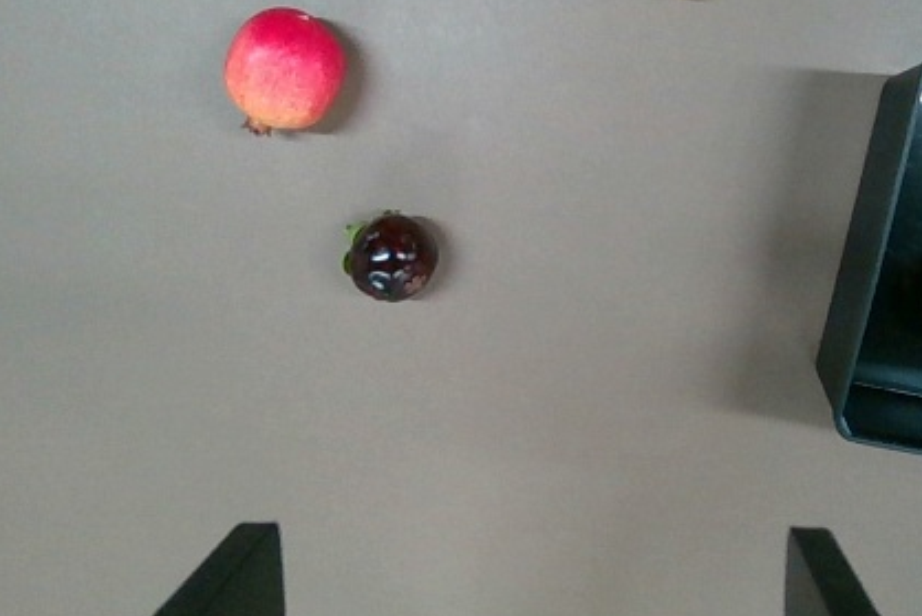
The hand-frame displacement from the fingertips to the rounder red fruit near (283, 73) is 182 mm to the left, 139 mm up and 387 mm forward.
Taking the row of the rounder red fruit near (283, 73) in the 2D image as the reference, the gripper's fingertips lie below it.
